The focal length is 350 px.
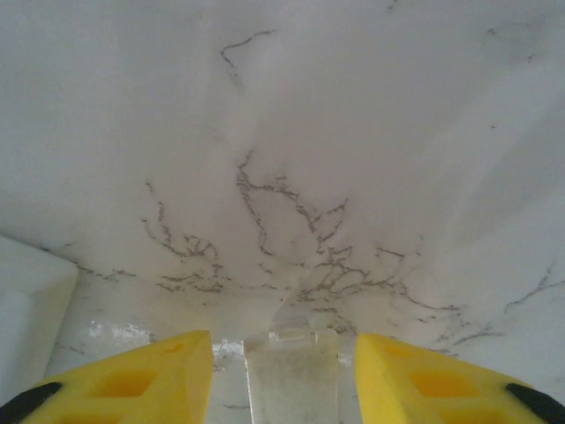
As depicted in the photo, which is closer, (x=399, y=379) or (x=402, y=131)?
(x=399, y=379)

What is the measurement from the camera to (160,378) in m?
0.07

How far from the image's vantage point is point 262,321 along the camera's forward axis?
99 mm

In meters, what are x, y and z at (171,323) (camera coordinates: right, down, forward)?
(-0.031, 0.031, 0.098)

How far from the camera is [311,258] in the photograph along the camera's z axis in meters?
0.10

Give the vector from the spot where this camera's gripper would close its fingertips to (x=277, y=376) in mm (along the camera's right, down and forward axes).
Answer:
(-2, 8, 2)

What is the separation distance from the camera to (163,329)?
9.8 centimetres

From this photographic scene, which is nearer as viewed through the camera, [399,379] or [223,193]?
[399,379]

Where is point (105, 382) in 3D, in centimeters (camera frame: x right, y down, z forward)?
(-3.5, 3.3, 6.7)

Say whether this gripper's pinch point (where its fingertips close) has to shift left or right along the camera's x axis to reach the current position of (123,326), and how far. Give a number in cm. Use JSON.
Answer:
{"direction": "left", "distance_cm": 4.5}

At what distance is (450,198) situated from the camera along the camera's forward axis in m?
0.09

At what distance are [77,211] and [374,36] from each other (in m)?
0.09

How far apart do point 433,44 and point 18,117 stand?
10.2 cm

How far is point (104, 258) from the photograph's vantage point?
92 millimetres

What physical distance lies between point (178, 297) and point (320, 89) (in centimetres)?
6.7

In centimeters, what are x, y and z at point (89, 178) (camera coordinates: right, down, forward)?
(-4.9, -0.9, 8.7)

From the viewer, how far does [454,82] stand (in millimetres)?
86

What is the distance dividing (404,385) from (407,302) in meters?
0.04

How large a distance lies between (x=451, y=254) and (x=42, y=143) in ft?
0.36

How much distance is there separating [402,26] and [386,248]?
56mm

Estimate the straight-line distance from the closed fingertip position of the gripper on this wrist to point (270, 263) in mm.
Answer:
23

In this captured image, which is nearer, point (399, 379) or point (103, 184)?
point (399, 379)

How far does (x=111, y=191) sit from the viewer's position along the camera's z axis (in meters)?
0.09

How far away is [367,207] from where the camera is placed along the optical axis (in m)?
0.09
